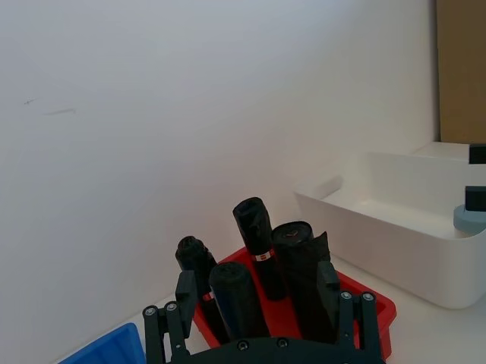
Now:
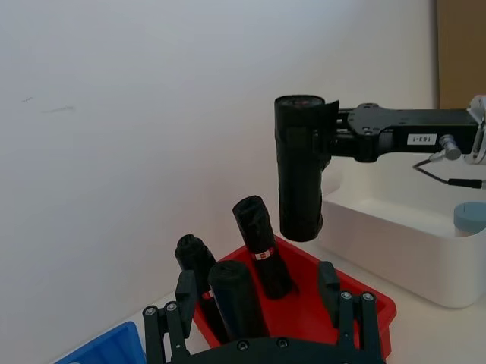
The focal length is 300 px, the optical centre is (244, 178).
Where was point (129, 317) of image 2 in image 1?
[129, 318]
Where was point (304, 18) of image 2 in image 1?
[304, 20]
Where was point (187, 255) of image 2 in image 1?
[187, 257]
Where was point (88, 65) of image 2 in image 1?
[89, 68]
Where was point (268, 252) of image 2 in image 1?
[268, 253]
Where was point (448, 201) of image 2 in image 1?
[448, 202]
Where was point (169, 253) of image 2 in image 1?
[170, 255]
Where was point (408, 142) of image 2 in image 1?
moved
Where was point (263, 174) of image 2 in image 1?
[264, 176]
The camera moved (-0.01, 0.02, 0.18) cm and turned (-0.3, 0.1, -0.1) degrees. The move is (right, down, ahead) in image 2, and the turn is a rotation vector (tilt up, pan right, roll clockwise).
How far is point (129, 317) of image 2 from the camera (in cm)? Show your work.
Same point in image 1: (129, 318)
Lens distortion: small
Without the rotation = (129, 318) rotated by (0.3, -0.1, 0.1) degrees = (128, 316)
Disparity in x = 128 - 129 = -1 px, too small to triangulate
Estimated depth ≈ 50.8 cm
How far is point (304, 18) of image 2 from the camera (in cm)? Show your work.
Same point in image 1: (304, 20)
Lens distortion: small
Without the rotation = (304, 20) rotated by (0.3, -0.1, 0.1) degrees = (304, 18)
Disparity in x = 304 - 304 = 0 px, too small to triangulate
Estimated depth ≈ 56.9 cm
